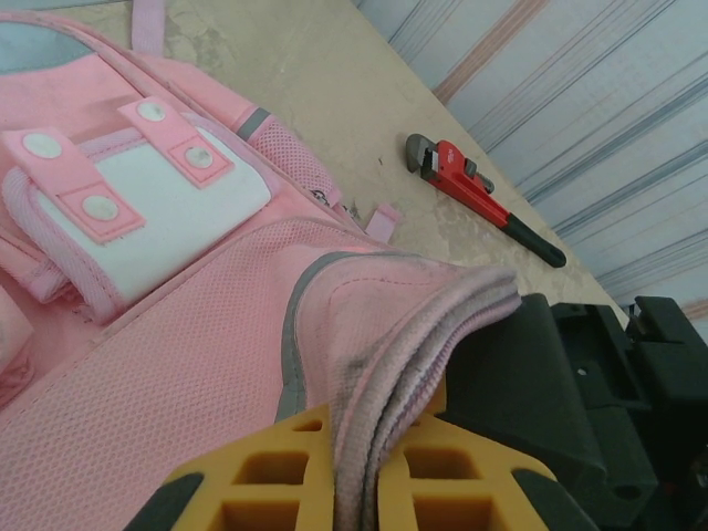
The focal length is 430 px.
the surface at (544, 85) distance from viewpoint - 608 millimeters.
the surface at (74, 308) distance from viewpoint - 179 millimeters.
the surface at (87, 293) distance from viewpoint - 171 millimeters.
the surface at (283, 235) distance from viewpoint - 212 millimeters.
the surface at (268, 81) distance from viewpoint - 432 millimeters.
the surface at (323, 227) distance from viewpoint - 222 millimeters.
